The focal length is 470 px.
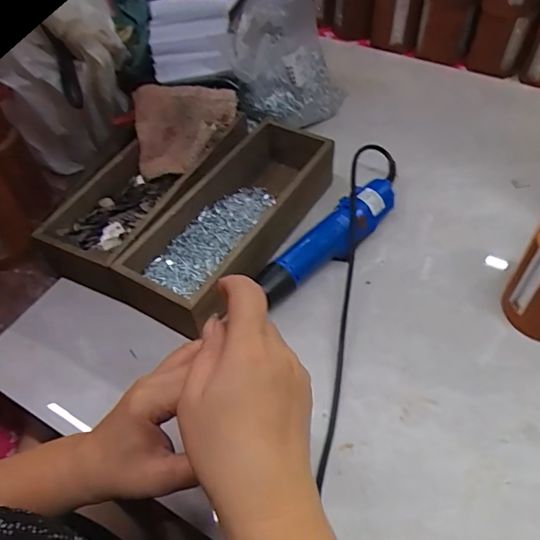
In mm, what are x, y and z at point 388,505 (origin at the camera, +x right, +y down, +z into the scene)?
(94, 187, 376)

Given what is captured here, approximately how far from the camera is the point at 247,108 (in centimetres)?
64.8

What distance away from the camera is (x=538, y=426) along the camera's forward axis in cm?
40.8

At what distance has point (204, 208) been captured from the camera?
1.773 ft

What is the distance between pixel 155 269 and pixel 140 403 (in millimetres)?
221

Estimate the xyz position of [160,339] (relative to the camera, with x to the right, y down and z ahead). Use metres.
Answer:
(-0.110, 0.071, 0.478)

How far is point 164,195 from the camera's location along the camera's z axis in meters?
0.539

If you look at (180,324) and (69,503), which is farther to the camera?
(180,324)

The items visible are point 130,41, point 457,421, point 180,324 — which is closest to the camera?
point 457,421

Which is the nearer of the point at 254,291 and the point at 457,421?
the point at 254,291

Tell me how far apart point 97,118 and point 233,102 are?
0.558ft

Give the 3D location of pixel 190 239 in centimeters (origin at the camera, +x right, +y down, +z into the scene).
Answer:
(-8.8, -3.4, 52.1)

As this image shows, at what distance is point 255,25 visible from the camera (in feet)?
1.975

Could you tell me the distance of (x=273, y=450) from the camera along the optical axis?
21.3 centimetres

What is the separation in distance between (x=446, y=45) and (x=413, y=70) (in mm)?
113

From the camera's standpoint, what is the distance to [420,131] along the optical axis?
2.281 ft

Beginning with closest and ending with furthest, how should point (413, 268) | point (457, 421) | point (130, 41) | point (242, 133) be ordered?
point (457, 421), point (413, 268), point (242, 133), point (130, 41)

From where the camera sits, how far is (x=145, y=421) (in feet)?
0.954

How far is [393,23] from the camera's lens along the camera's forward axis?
81.2 centimetres

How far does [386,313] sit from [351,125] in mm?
347

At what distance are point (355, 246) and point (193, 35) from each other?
36.8 cm

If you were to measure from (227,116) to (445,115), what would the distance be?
0.337 metres

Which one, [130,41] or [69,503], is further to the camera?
[130,41]
